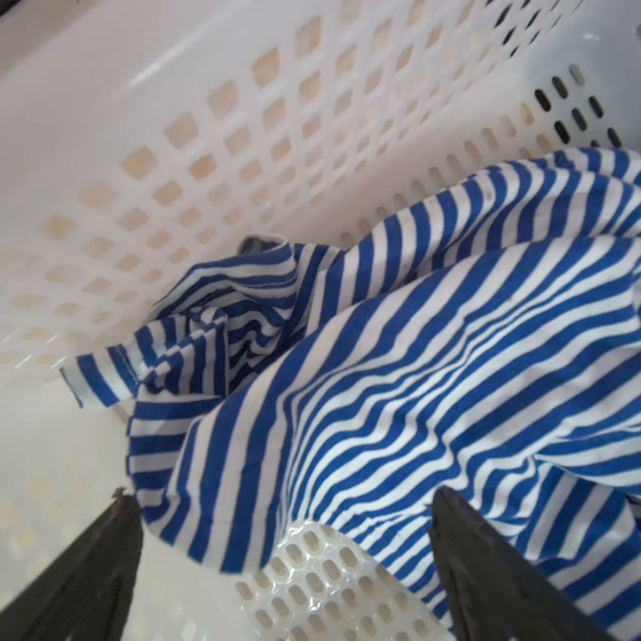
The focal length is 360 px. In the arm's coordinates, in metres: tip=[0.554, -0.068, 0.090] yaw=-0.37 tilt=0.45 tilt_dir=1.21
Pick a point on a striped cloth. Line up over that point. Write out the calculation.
Striped cloth: at (550, 350)
Going straight down, the gripper lands at: (281, 509)
Offset right in the image ≈ 0.095 m
Offset up in the image ≈ 0.034 m
Image right, in the arm's axes = (cos(yaw), sin(yaw)) = (cos(-0.37), sin(-0.37)) = (0.932, -0.362)
Image up, in the arm's axes = (-sin(yaw), cos(yaw)) = (0.362, 0.932)
Move = offset right · image right + offset up · image up = 0.095 · (0.932, -0.362) + 0.034 · (0.362, 0.932) = (0.101, -0.003) m
New position = tip + move = (0.554, -0.068) + (0.101, -0.003) = (0.655, -0.071) m
Length of the move = √(0.101² + (-0.003)²) = 0.101 m
Lined up to begin with (within 0.02 m)? 0.101 ≥ 0.02, so no
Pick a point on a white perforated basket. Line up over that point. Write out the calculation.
White perforated basket: at (123, 134)
Going straight down, the gripper lands at: (281, 509)
Offset right in the image ≈ -0.031 m
Offset up in the image ≈ 0.082 m
Image right, in the arm's axes = (cos(yaw), sin(yaw)) = (cos(-0.37), sin(-0.37)) = (0.932, -0.362)
Image up, in the arm's axes = (-sin(yaw), cos(yaw)) = (0.362, 0.932)
Move = offset right · image right + offset up · image up = -0.031 · (0.932, -0.362) + 0.082 · (0.362, 0.932) = (0.001, 0.088) m
New position = tip + move = (0.554, -0.068) + (0.001, 0.088) = (0.555, 0.020) m
Length of the move = √(0.001² + 0.088²) = 0.088 m
Lined up to begin with (within 0.02 m)? 0.088 ≥ 0.02, so no
